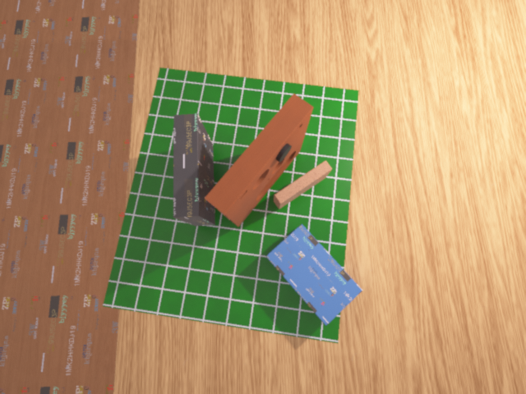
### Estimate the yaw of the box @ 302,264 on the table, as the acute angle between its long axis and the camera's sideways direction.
Roughly 49 deg.

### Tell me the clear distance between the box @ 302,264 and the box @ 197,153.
Roughly 106 mm.

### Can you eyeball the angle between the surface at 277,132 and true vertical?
Roughly 90 deg.

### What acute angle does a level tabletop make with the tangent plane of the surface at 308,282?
Roughly 0 deg.

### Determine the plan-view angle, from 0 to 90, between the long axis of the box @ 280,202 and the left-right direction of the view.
Roughly 34 deg.

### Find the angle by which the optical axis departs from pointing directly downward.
Roughly 12 deg.

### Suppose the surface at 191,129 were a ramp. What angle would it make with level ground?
Roughly 0 deg.

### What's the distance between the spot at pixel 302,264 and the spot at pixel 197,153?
Roughly 235 mm.

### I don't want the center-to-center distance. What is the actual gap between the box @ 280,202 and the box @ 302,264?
Roughly 45 mm.

